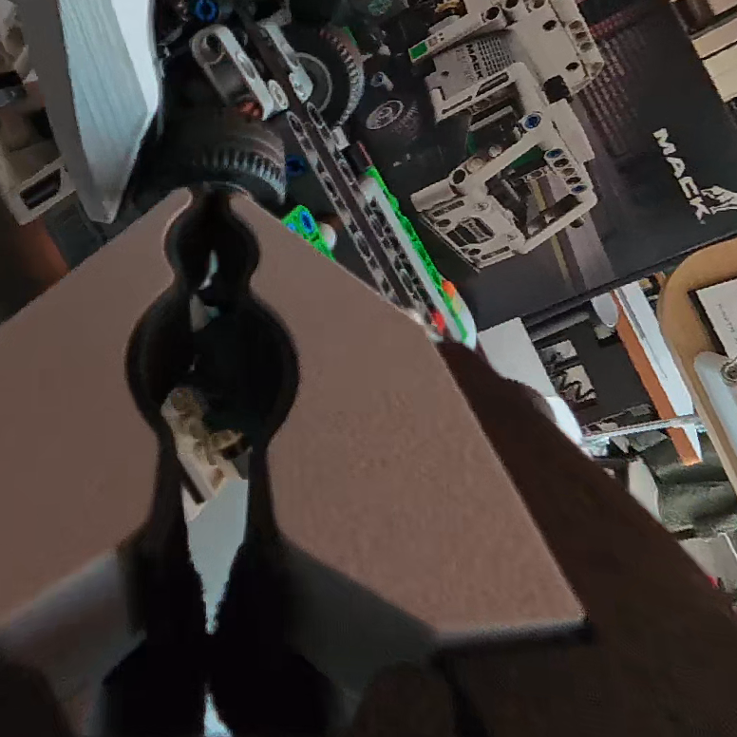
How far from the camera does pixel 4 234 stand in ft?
0.638

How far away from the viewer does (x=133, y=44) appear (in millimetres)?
118

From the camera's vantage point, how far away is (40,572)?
2.62 inches

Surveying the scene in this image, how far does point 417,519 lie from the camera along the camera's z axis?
78mm

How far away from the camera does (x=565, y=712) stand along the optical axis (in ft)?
0.216

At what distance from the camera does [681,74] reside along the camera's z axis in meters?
0.438

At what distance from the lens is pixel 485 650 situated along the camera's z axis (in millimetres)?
69

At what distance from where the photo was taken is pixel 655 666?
0.070 meters

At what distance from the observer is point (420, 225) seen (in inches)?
19.69
